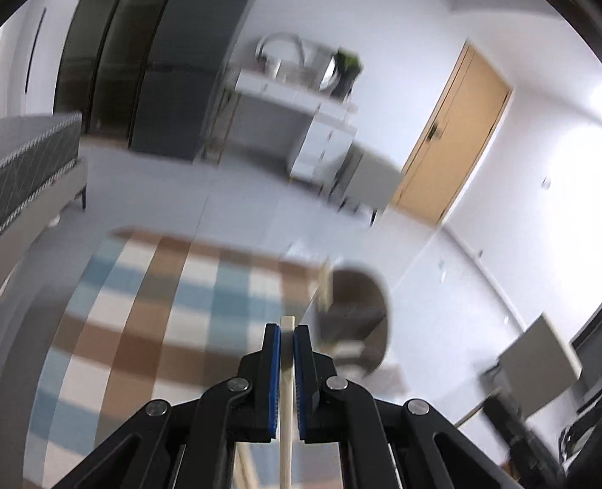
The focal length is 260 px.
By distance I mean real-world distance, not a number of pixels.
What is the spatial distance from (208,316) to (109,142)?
6.025 feet

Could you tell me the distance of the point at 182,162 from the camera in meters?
1.604

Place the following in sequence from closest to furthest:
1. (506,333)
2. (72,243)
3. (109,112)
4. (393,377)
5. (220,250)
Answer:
(393,377) → (220,250) → (72,243) → (109,112) → (506,333)

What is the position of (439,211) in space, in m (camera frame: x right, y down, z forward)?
(1.684, -0.424, 2.858)

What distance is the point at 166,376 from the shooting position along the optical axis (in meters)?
0.268

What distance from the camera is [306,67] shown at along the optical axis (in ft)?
5.690

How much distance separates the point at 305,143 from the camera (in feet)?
5.697

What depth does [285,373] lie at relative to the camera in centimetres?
11.5

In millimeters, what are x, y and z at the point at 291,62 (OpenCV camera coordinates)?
(-53, -1428, 1686)

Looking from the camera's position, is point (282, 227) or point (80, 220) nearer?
point (80, 220)

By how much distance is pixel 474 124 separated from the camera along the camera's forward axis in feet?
7.213

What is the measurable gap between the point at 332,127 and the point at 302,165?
0.352 metres

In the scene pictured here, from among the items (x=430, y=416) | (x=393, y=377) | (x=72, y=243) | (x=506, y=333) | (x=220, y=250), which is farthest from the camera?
(x=506, y=333)

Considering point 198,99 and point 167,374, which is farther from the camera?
point 198,99

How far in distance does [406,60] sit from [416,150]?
0.926 m

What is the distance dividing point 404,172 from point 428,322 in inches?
68.65

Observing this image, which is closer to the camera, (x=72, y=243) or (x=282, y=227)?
(x=72, y=243)

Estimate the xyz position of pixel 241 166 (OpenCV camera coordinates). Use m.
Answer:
(-0.438, -0.594, 1.884)

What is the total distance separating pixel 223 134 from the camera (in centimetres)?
194.0

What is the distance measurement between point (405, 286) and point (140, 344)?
1411 millimetres

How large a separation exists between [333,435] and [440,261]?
2.308 metres

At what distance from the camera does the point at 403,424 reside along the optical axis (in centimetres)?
6.5

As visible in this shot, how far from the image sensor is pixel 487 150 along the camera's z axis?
2.388 meters
